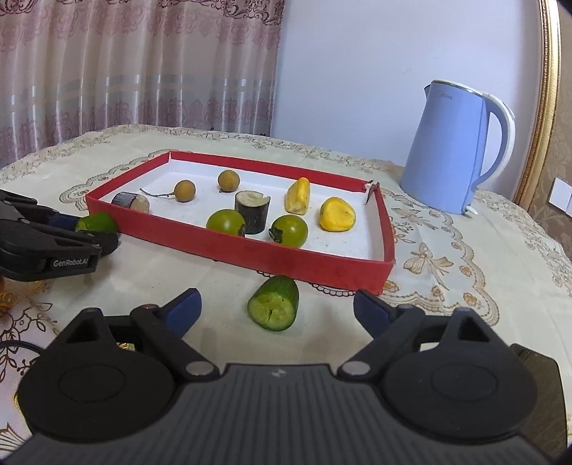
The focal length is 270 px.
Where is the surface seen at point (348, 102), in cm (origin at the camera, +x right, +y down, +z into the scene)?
(31.7, -56.7, 108.5)

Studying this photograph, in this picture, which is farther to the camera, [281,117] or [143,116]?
[281,117]

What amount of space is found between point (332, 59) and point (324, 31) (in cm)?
16.0

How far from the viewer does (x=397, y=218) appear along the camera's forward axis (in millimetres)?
346

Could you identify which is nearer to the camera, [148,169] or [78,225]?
[78,225]

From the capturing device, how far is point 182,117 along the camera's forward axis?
3.311ft

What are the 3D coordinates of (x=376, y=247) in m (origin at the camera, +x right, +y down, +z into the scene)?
(0.099, 0.020, 0.257)

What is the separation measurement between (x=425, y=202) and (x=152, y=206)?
42.8cm

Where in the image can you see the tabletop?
[464,304]

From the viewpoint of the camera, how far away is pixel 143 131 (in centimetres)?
64.5

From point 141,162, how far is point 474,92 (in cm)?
59.9

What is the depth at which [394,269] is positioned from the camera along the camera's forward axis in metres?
0.24

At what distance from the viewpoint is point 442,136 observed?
0.37 metres

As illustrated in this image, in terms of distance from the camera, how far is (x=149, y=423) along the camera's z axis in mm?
36

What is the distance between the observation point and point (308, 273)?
0.684ft

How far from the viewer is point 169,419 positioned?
0.125 feet

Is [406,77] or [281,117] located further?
[281,117]

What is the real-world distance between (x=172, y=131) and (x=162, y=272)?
1.880ft
